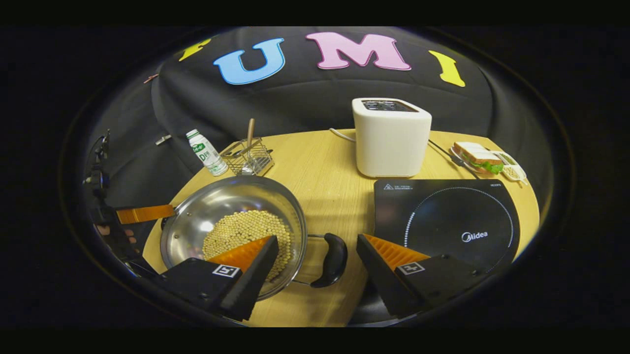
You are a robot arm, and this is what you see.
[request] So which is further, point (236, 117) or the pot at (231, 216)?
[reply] point (236, 117)
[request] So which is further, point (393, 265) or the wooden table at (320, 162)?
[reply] the wooden table at (320, 162)
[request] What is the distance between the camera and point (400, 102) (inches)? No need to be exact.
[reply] 9 inches
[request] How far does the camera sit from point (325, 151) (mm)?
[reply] 419 millimetres
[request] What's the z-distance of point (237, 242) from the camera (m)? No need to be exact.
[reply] 0.19 metres
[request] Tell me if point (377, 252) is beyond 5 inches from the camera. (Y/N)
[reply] N
